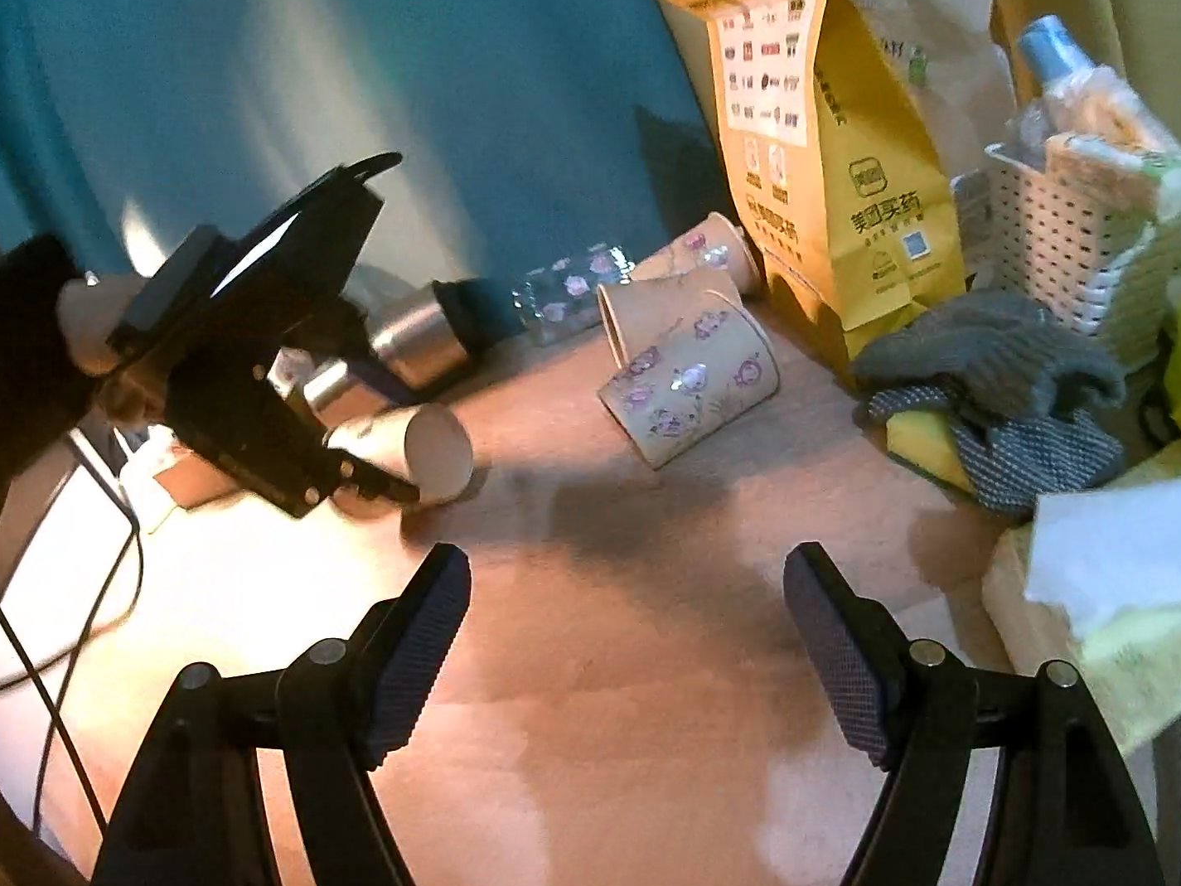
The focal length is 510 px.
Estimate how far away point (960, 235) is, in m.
0.223
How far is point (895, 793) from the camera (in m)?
0.044
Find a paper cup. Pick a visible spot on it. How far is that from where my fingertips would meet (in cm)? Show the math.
Where the fingertips would meet: at (628, 553), depth ~ 12.9 cm
Paper cup: at (714, 368), depth ~ 24.5 cm
Ahead = object depth - fingertip depth = 24.5 - 12.9 = 11.6 cm
Right of the fingertips ~ 4.3 cm
Down from the fingertips ~ -5.8 cm
Total distance = sqrt(ahead**2 + right**2 + down**2) = sqrt(11.6**2 + 4.3**2 + (-5.8)**2) = 13.7 cm
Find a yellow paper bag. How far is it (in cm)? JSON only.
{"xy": [839, 185], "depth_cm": 21.0}
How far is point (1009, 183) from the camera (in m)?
0.191
